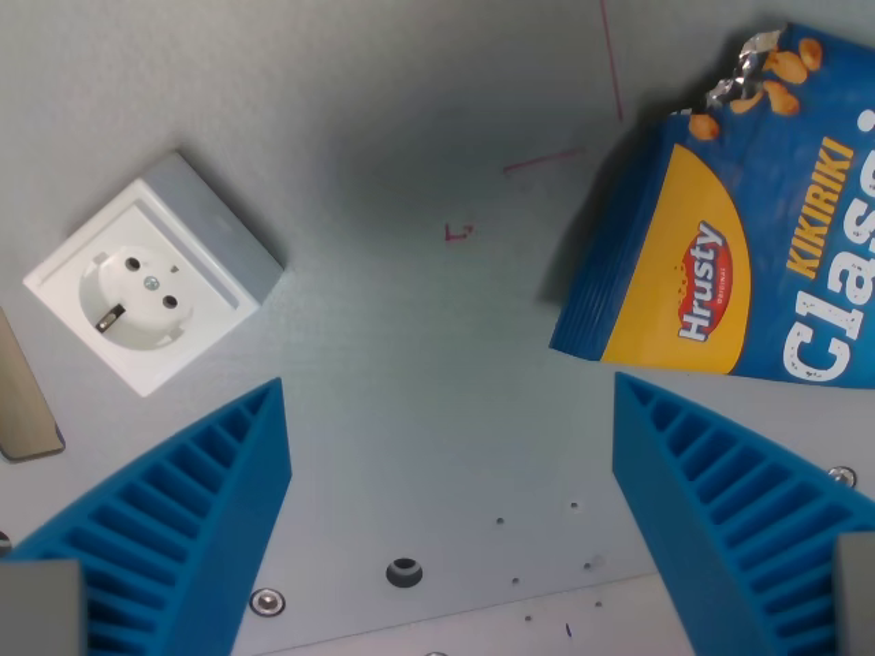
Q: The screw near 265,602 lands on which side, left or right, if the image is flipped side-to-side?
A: Right
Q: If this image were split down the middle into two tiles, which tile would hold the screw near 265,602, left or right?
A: Left
